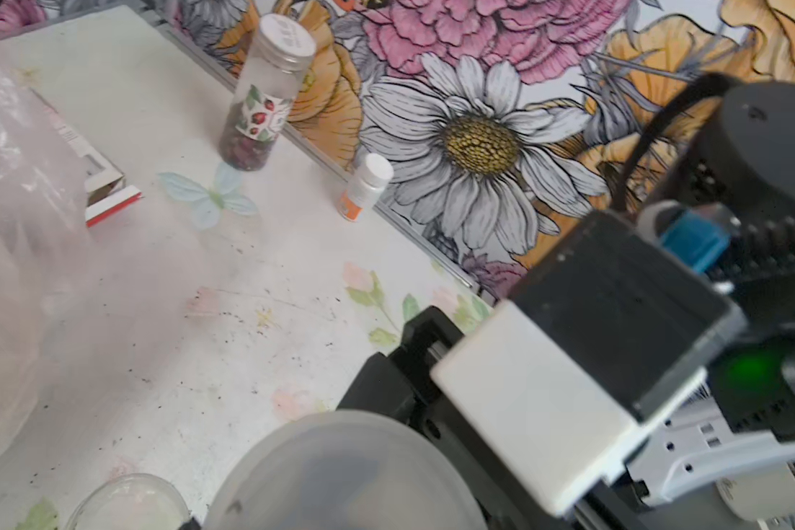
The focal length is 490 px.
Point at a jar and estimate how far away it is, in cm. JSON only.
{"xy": [281, 54], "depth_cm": 50.3}
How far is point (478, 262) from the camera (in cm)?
77.1
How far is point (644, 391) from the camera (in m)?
0.08
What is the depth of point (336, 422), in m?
0.10
